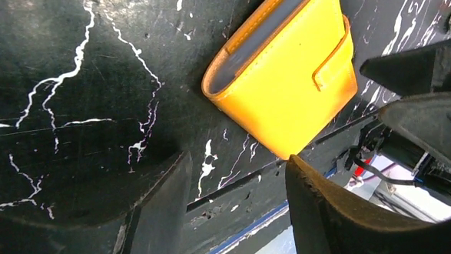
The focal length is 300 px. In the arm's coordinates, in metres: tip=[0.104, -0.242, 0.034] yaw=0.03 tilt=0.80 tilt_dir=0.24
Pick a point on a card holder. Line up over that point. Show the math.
Card holder: at (280, 77)
Going straight down, the gripper lands at: (208, 139)
Error right in the image ~ 0.029 m
Error up in the image ~ 0.035 m
Image right, in the arm's axes = (cos(yaw), sin(yaw)) = (cos(0.03), sin(0.03)) = (1.000, 0.030)
Image up, in the arm's axes = (-sin(yaw), cos(yaw)) = (-0.030, 1.000)
Move = error right * image right + error up * image up = 0.029 * (1.000, 0.030) + 0.035 * (-0.030, 1.000) = (0.028, 0.036) m
New position = tip + move = (0.104, -0.242) + (0.028, 0.036) = (0.132, -0.206) m
Distance to move = sqrt(0.028**2 + 0.036**2) = 0.046 m
Lined up already (within 0.02 m)? 0.046 >= 0.02, so no
